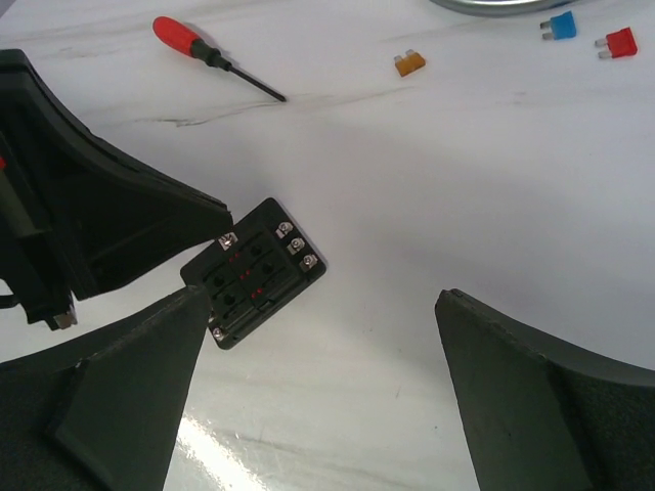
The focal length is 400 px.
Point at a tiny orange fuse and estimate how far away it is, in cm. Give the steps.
Position in the image: (407, 63)
Opposite edges: (396, 68), (421, 55)
Size in the image = sqrt((421 - 396)^2 + (68 - 55)^2) = 28 px
True size: about 1.9 cm
Distance = focal length * true size / size in the image = 400 * 1.9 / 28 = 27.1 cm
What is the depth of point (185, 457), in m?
0.24
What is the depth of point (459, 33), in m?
0.28
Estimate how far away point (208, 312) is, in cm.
15.3
